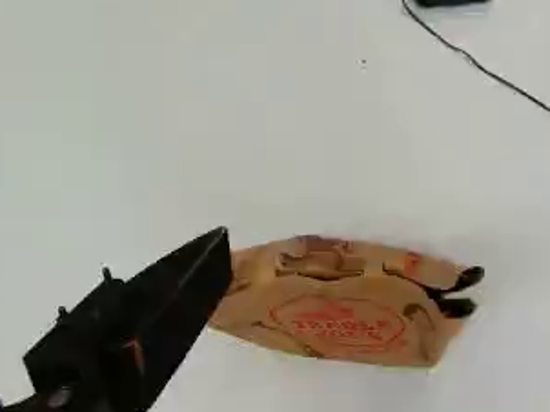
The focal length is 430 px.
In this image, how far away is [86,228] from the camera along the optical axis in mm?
935

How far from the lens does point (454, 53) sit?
829 millimetres

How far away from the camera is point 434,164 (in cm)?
79.4

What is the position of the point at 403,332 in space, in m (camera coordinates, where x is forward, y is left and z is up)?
(0.573, -0.167, -0.167)

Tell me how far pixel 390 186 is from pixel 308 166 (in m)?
0.16

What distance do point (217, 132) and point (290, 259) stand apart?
0.47 m

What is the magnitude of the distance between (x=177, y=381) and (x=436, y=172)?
0.57m

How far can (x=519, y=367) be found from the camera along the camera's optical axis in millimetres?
687

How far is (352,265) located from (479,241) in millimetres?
371

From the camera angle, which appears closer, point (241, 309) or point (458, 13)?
point (241, 309)

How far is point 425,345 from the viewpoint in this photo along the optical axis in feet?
1.92

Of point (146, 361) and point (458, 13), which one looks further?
point (458, 13)

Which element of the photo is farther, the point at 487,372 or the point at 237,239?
the point at 237,239

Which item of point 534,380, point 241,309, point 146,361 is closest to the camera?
point 146,361

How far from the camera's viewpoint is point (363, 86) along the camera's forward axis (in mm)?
864

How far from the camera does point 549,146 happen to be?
0.74 meters

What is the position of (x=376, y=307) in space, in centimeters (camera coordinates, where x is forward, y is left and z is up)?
(52.3, -11.9, -12.0)

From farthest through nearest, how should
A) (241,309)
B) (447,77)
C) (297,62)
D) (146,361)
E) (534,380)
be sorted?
(297,62)
(447,77)
(534,380)
(241,309)
(146,361)

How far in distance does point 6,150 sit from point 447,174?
2.830 ft

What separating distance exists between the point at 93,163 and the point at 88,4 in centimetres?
37.8

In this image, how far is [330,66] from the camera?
89.1cm

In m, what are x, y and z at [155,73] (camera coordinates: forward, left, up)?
(0.981, 0.240, 0.278)

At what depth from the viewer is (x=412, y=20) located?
869 mm
